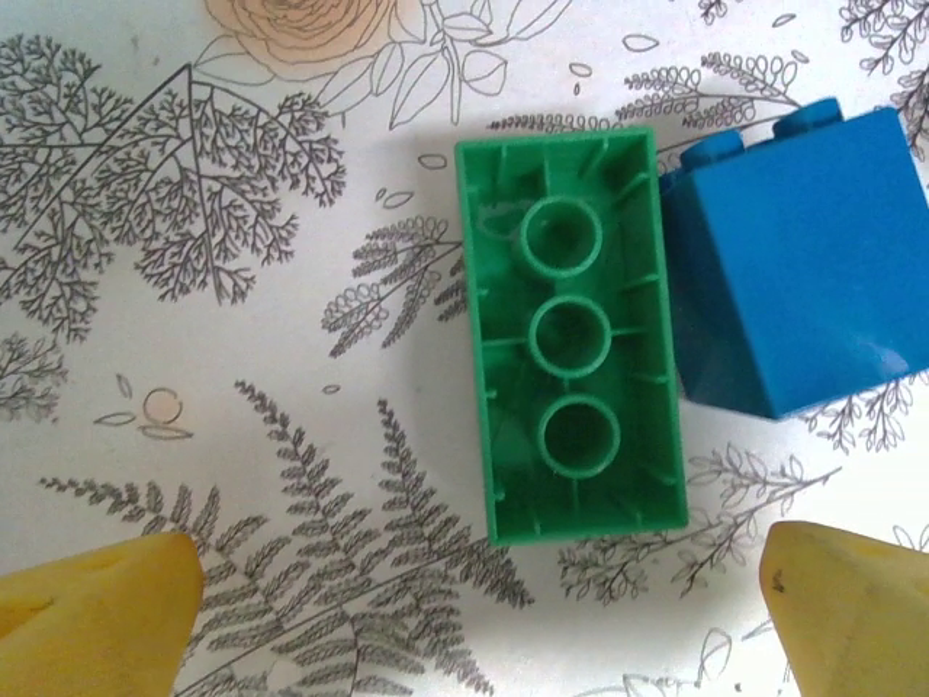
Question: Compared with the green lego near [585, 414], is the blue lego near [799, 231] on the right or the left in the picture?
Answer: Right.

Question: Can you tell me whether the gripper should move up or down in the image to get closer to the blue lego near [799, 231]?
Answer: Up.

Question: Taking the blue lego near [799, 231] as the starting point, is the green lego near [585, 414] up or down in the frame?
Answer: Down.

Question: Say the robot moves its gripper 2.4 centimeters forward in the direction it's pointing. Would the fingertips end up short of where they'd be level with the green lego near [585, 414]? Answer yes or no.
Answer: No.

